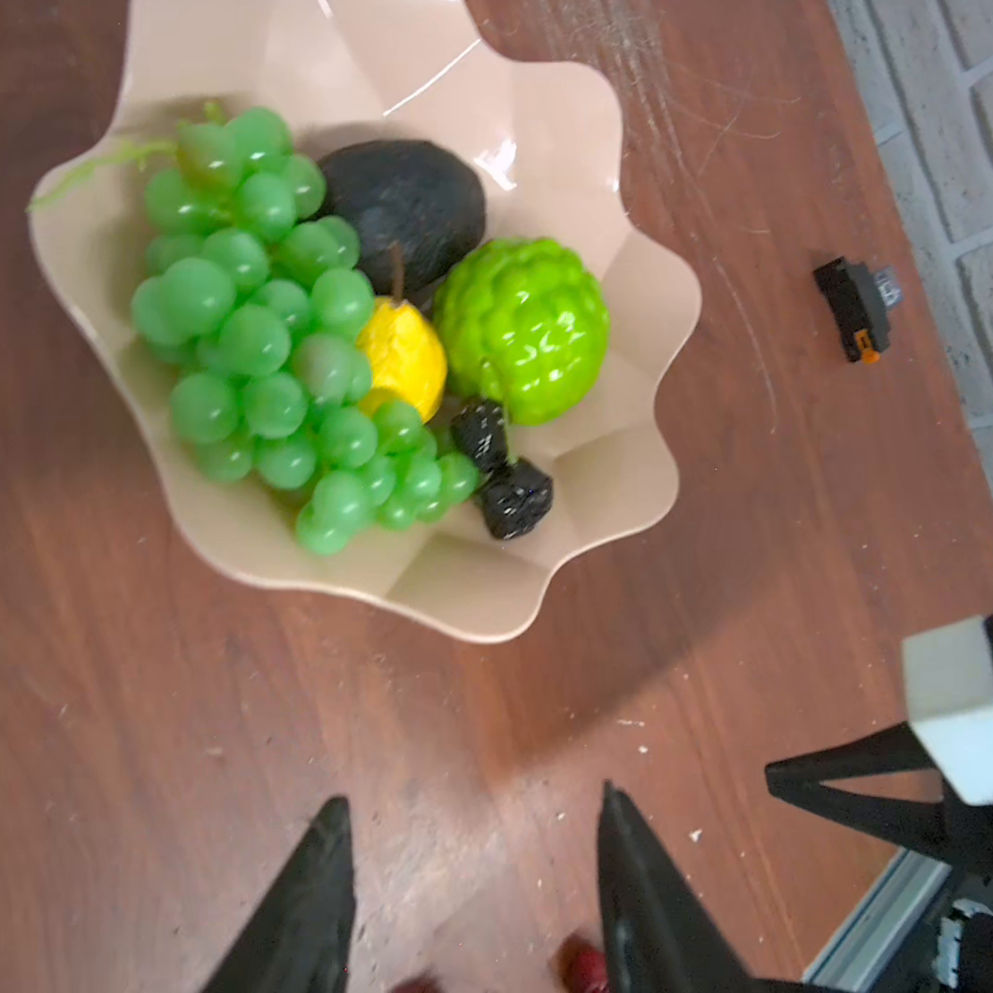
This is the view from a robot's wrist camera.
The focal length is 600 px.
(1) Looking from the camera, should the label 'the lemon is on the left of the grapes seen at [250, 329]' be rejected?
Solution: yes
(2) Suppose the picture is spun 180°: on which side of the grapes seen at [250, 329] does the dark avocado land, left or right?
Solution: left
